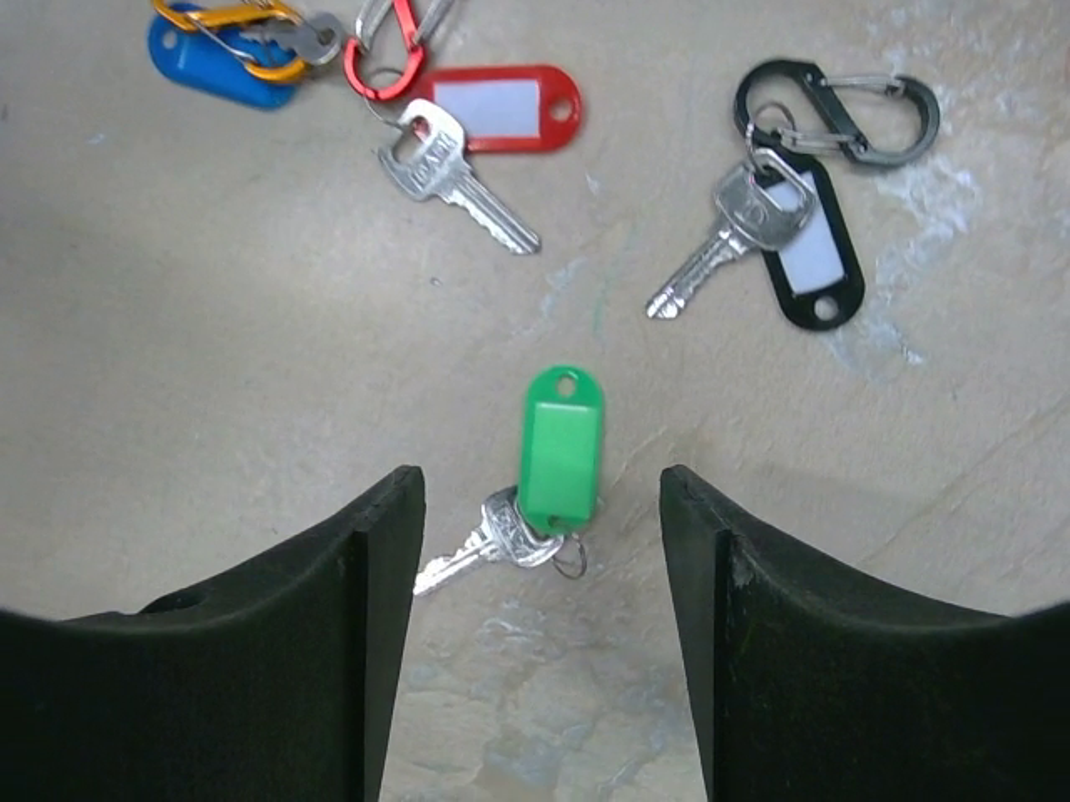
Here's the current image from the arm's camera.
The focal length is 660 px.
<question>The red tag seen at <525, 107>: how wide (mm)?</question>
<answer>22</answer>
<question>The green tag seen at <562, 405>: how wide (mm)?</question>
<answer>22</answer>
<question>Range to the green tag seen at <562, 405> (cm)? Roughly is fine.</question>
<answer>19</answer>
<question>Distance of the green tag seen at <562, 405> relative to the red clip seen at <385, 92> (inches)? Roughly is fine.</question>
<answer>4</answer>
